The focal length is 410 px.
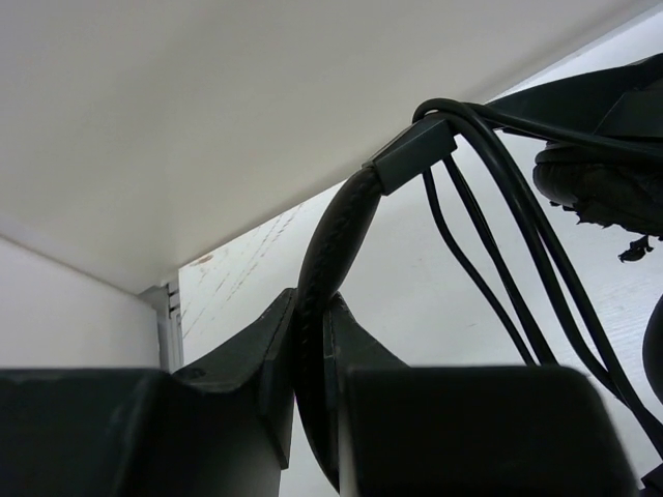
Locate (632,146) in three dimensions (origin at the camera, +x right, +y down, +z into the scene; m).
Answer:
(0.079, -0.029, 0.106)

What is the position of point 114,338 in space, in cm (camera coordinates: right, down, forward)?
(-34.7, 13.2, 63.6)

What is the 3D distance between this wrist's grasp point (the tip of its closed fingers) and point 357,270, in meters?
0.385

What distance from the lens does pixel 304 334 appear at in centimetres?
11.5

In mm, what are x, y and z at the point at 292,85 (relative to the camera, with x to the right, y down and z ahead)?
(-49, -199, 475)

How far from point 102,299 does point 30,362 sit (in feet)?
0.520

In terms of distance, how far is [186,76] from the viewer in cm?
43.2

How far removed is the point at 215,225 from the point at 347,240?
0.545 meters

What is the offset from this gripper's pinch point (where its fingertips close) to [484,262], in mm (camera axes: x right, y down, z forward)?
(178, -7, 315)

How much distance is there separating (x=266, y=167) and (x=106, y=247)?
275 mm

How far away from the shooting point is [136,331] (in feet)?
2.233

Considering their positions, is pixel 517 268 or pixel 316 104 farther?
pixel 316 104

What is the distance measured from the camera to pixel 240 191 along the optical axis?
58.4 cm

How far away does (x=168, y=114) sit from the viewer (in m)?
0.462

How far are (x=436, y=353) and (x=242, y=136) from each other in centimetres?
35.1

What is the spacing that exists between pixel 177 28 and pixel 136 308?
0.485 meters

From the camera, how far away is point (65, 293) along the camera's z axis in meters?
0.595

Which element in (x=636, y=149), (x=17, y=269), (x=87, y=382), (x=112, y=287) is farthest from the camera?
(x=112, y=287)

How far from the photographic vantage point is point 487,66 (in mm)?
528

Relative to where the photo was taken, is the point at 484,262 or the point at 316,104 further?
the point at 316,104

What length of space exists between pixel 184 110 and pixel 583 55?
505 mm

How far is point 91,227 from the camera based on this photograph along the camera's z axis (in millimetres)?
564

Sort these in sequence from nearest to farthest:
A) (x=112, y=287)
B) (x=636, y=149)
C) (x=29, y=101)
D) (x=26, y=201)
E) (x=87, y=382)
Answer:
(x=87, y=382) < (x=636, y=149) < (x=29, y=101) < (x=26, y=201) < (x=112, y=287)

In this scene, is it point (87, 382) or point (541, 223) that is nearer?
point (87, 382)

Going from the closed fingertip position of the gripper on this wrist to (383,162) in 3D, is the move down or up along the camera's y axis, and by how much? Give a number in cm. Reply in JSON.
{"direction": "up", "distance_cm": 4.2}

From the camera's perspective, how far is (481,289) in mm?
451

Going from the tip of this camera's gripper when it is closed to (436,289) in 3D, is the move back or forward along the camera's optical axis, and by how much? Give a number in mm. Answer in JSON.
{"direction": "forward", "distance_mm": 326}
